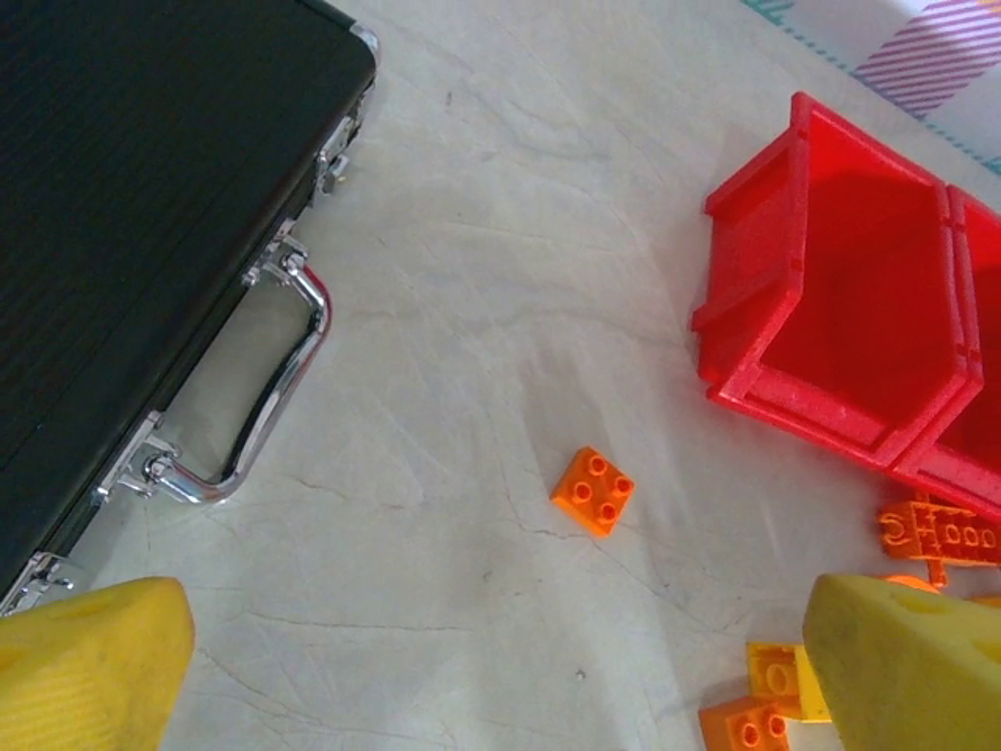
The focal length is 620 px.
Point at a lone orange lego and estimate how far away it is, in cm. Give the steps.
Position in the image: (595, 492)
Opposite edges: (566, 470), (621, 513)
Apparent size = sqrt((621 - 566)**2 + (513 - 470)**2) = 70 px
Real size ~ 3.3 cm
Depth = focal length * real size / apparent size = 620 * 3.3 / 70 = 29.2 cm
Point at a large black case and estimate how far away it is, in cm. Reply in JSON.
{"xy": [143, 204], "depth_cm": 20.4}
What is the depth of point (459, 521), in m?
0.272
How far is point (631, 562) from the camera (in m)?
0.298
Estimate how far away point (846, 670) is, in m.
0.084
